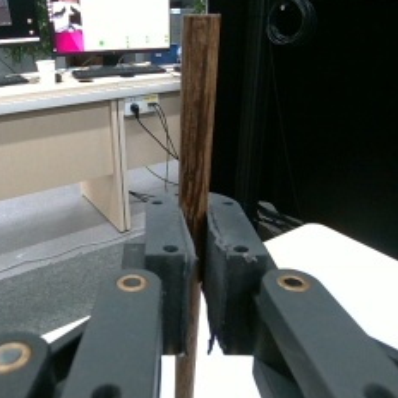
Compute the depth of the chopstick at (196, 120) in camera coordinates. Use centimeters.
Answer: Roughly 9.0 centimeters.
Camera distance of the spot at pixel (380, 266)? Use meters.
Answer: 0.563 meters, roughly.
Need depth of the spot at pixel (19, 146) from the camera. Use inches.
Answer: Somewhere near 55.5 inches.
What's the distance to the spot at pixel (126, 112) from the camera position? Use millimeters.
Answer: It's about 1638 millimeters away.
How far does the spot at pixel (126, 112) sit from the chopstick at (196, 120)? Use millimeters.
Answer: Looks like 1624 millimeters.
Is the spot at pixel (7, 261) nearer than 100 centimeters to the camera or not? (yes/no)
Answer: No
